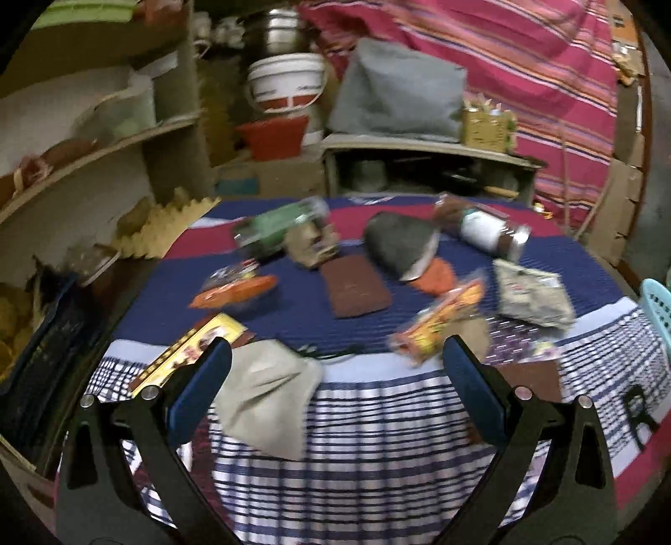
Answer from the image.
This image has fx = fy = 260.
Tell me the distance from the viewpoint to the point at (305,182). About 67.9 cm
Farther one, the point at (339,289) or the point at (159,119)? The point at (159,119)
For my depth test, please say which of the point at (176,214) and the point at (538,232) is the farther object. The point at (176,214)
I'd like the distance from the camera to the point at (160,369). About 17.1 cm
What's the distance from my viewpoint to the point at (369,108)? About 79.6 cm
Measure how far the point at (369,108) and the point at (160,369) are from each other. About 94.2 cm
